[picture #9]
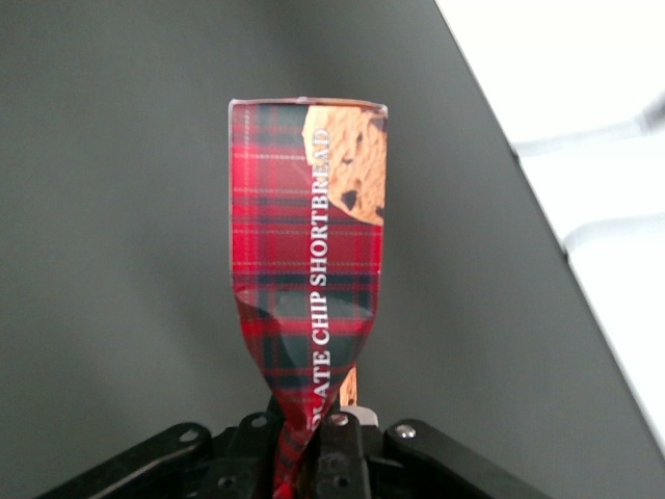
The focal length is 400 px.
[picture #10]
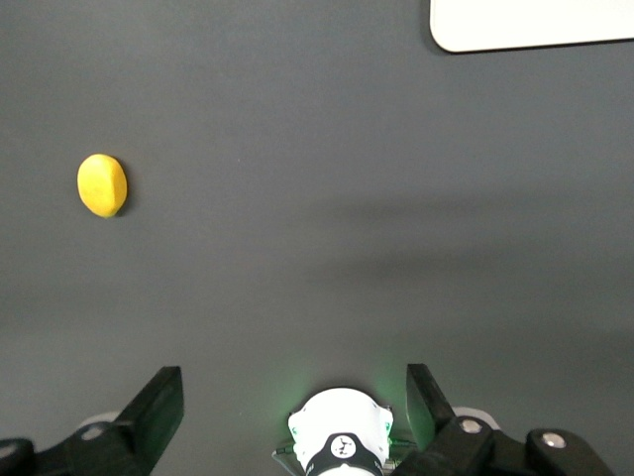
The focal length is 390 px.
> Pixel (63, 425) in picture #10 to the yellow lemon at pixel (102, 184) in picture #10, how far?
Around 474 mm, point to point.
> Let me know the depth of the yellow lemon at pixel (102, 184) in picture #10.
525 mm, roughly.
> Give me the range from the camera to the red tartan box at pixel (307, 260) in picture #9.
It's 100 mm away.
